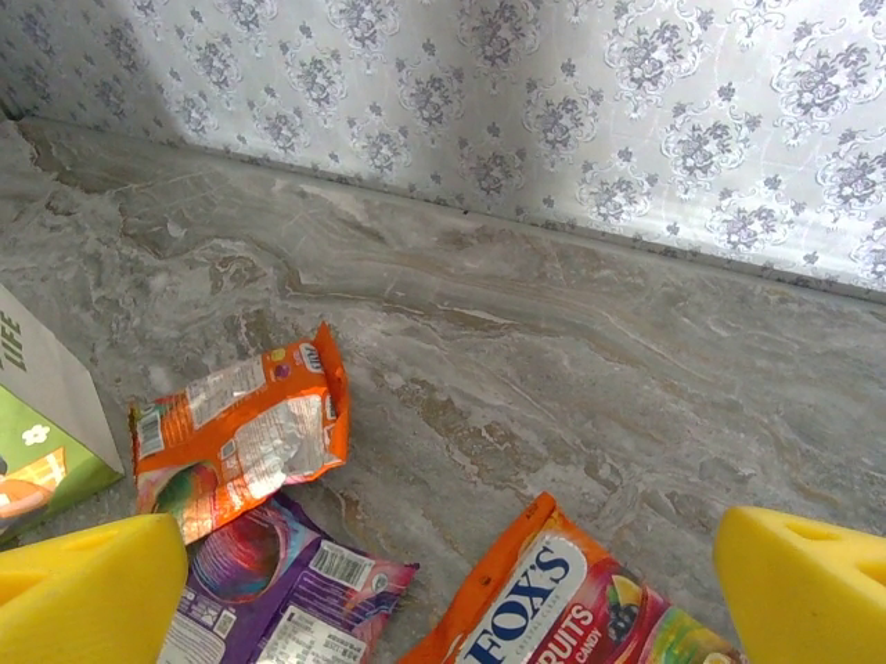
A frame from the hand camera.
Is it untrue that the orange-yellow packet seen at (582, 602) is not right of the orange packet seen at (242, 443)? yes
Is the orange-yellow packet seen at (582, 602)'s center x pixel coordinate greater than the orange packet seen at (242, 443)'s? yes
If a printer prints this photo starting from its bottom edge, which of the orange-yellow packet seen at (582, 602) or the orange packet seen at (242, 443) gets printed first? the orange-yellow packet
